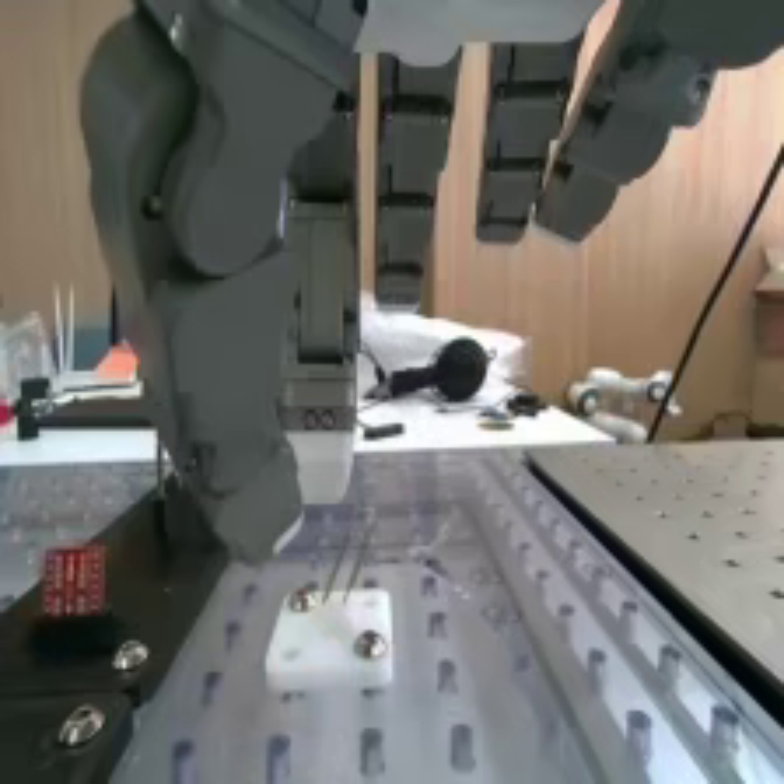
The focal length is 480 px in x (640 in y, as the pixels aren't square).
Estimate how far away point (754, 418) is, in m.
2.898
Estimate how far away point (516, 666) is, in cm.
15.6
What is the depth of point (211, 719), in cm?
13.6
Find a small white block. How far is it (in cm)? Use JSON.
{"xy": [309, 652], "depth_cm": 15.0}
